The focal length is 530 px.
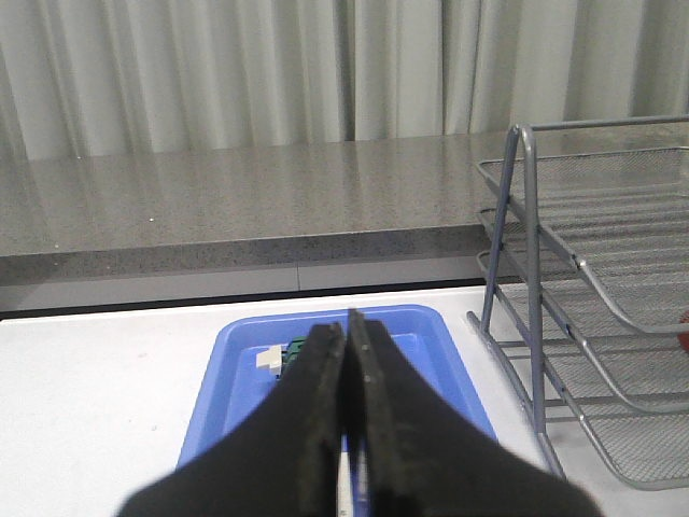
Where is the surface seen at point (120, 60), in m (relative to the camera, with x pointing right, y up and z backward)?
(-0.499, 0.384, -1.178)

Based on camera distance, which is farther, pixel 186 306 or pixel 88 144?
pixel 88 144

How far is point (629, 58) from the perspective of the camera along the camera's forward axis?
1187 millimetres

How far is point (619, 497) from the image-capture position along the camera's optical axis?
0.424 meters

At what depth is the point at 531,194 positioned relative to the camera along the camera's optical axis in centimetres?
43.6

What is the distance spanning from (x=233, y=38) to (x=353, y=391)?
1.180 m

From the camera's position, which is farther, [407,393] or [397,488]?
[407,393]

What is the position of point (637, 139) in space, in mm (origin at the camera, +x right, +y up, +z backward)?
(556, 181, -1012)

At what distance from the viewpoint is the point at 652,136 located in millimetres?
1020

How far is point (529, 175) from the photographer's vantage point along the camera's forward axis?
43.5 centimetres

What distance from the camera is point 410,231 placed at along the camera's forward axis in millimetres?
725

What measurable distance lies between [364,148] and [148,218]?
0.531 m

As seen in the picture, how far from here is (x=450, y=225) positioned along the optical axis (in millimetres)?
727

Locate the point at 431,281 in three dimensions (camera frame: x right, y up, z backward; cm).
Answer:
(12.4, -6.8, -76.5)

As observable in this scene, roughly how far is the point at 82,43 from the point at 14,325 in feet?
2.251

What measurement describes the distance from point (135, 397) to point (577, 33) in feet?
3.745

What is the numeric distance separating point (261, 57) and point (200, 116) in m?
0.195

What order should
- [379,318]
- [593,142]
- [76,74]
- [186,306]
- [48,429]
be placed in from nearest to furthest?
[48,429] → [379,318] → [186,306] → [593,142] → [76,74]

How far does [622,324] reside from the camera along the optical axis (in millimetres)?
356

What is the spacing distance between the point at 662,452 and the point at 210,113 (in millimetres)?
1054

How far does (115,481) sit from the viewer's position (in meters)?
0.462

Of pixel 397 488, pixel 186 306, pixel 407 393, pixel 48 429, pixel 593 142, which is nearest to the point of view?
pixel 397 488

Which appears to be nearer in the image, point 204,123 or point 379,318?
point 379,318
